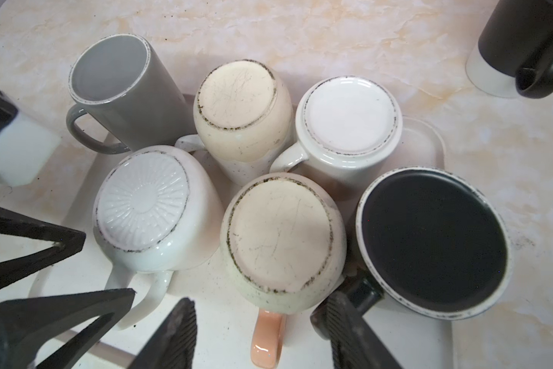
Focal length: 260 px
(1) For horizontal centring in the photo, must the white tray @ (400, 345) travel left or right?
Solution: left
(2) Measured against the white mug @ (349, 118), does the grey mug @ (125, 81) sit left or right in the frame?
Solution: left
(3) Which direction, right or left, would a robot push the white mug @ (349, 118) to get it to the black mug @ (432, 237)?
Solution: right
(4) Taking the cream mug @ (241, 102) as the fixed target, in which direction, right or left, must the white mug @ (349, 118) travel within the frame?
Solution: left
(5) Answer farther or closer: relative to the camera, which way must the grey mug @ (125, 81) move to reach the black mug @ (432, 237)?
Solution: closer
